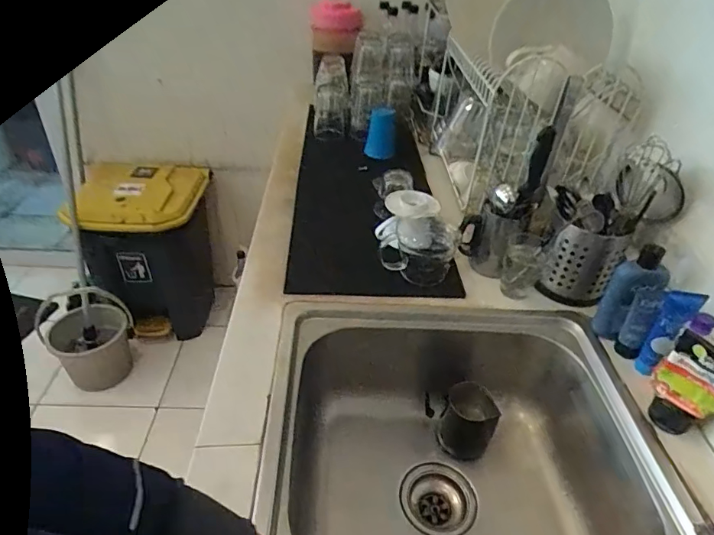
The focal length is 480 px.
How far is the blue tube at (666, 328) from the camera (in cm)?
64.1
